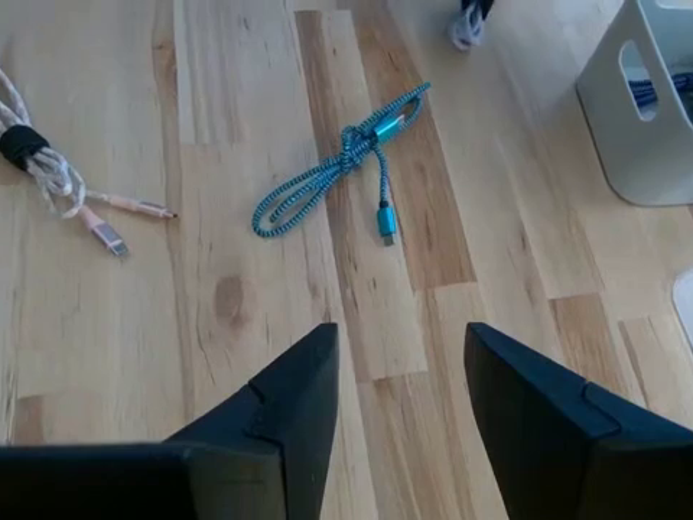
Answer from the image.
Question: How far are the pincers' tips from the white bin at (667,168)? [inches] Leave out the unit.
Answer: 10.5

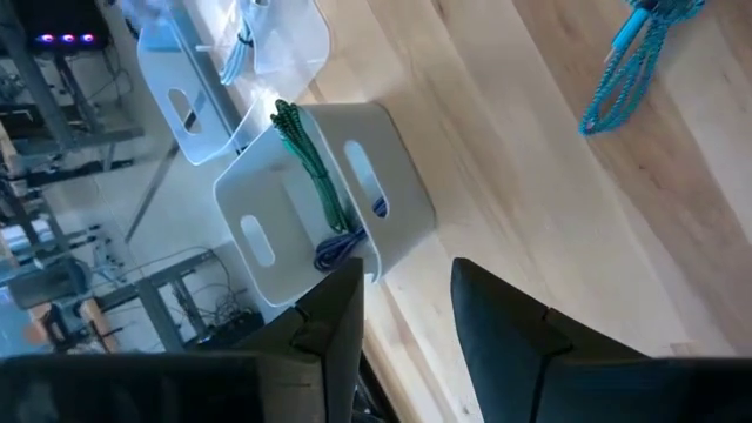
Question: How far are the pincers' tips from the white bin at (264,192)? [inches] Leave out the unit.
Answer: 13.1

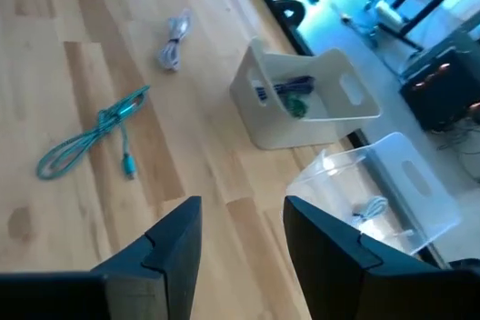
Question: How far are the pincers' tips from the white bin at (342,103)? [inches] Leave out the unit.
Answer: 16.9

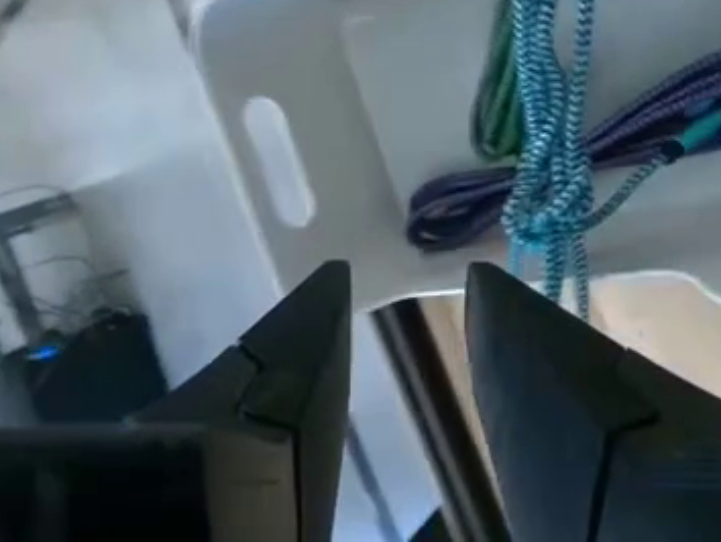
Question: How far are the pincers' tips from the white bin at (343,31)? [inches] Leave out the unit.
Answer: 8.4

